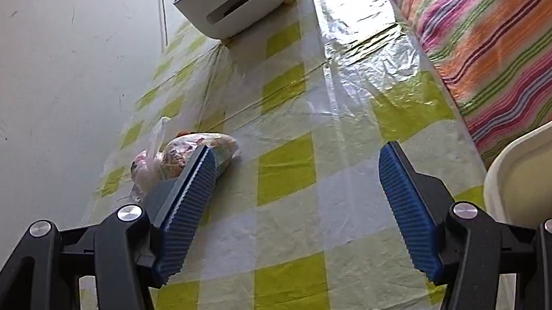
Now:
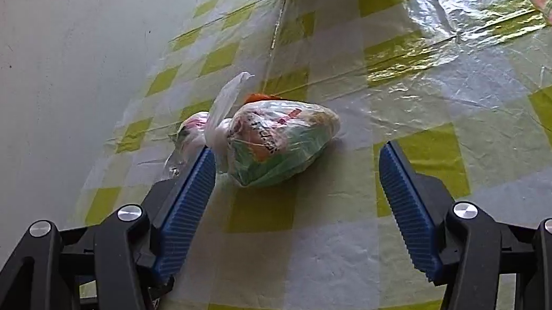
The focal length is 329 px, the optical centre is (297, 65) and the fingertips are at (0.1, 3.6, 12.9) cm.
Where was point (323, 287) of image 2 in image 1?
[223, 260]
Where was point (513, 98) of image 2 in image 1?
[358, 104]
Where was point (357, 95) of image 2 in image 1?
[254, 122]
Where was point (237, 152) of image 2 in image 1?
[165, 173]
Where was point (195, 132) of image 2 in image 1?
[140, 164]
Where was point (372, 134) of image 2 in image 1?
[258, 149]
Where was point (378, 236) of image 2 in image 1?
[256, 220]
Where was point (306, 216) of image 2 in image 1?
[216, 213]
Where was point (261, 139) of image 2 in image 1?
[177, 161]
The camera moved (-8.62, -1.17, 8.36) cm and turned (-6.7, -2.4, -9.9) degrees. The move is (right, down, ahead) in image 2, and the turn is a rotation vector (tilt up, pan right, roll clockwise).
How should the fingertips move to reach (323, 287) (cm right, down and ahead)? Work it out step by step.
In image 1: (223, 260)
Lens distortion: too large to triangulate
Depth by eye ≈ 15.4 cm
Right of the camera ≈ 1.5 cm
Down from the camera ≈ 12.5 cm
Offset = (right, down, depth) - fingertips = (1.5, 12.5, 15.4) - (0.1, 3.6, 12.9) = (1.4, 8.9, 2.5) cm
If I closed now, would that point be between the fingertips? no
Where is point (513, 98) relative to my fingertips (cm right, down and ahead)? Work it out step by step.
In image 1: (358, 104)
Lens distortion: too large to triangulate
Depth by eye ≈ 18.3 cm
Right of the camera ≈ 14.4 cm
Down from the camera ≈ 2.2 cm
Offset = (right, down, depth) - fingertips = (14.4, 2.2, 18.3) - (0.1, 3.6, 12.9) = (14.3, -1.4, 5.4) cm
If I closed now, would that point be between the fingertips? no
